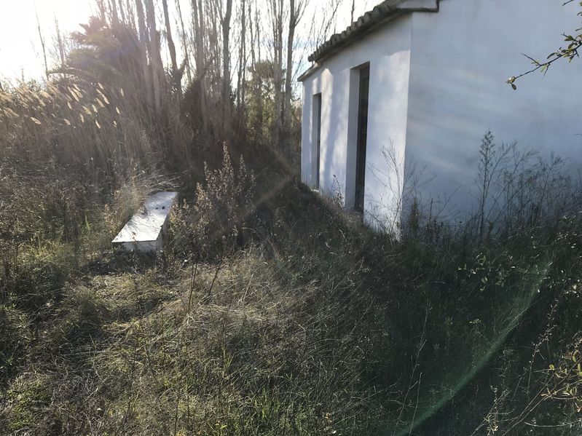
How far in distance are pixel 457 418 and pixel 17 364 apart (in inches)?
109

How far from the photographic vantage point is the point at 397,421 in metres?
2.06

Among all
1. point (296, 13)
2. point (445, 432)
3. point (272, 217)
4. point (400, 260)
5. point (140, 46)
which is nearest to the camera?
point (445, 432)

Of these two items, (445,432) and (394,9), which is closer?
(445,432)

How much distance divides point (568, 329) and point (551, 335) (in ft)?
2.44

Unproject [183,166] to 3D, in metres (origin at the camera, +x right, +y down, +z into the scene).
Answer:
(-2.28, -1.10, 8.11)

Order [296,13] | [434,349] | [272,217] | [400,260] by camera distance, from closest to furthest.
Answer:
[434,349] < [400,260] < [272,217] < [296,13]

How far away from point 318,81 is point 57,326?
22.0 ft

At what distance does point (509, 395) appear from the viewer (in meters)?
2.26

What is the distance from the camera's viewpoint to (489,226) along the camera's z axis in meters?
3.91

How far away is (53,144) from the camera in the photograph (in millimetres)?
6629

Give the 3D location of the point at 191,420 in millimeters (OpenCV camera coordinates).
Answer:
(-480, 982, 1855)

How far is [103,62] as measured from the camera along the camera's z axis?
400 inches

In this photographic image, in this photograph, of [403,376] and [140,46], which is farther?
[140,46]

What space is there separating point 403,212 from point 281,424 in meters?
3.09

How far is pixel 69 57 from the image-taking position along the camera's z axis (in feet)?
37.3

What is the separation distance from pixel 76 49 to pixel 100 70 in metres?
2.19

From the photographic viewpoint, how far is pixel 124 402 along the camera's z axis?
2.08 metres

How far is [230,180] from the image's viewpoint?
15.8 ft

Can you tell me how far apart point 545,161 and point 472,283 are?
2.53 m

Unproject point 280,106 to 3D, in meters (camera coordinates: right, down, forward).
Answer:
(-0.37, -4.09, 14.05)

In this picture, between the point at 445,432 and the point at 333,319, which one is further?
the point at 333,319

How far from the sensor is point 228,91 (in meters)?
11.5
